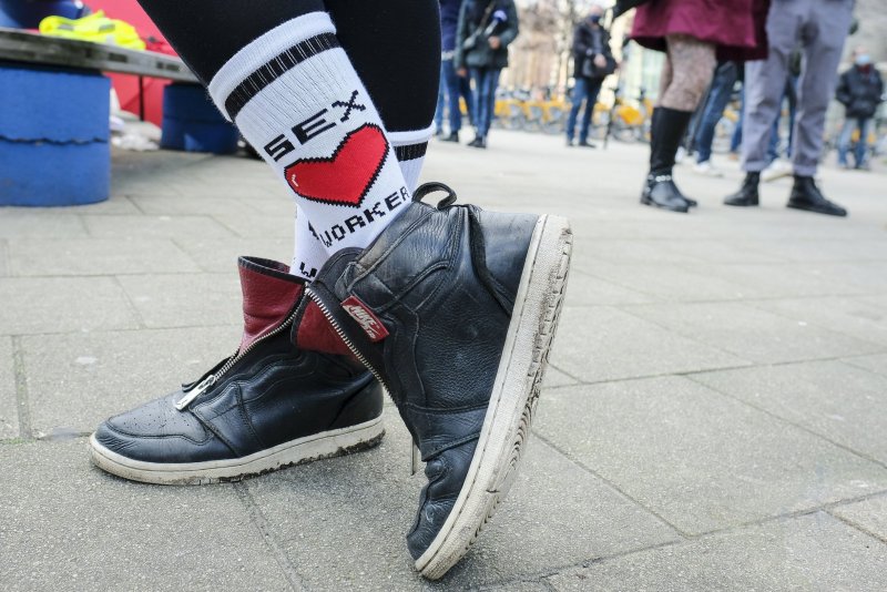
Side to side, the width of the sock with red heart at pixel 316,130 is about 9.0 cm.
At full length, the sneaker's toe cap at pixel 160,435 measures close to 10.8 cm.
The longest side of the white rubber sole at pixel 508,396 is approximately 27.9 cm.
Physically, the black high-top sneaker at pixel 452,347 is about 28.1 cm in length.
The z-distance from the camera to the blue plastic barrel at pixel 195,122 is 406.7 cm.
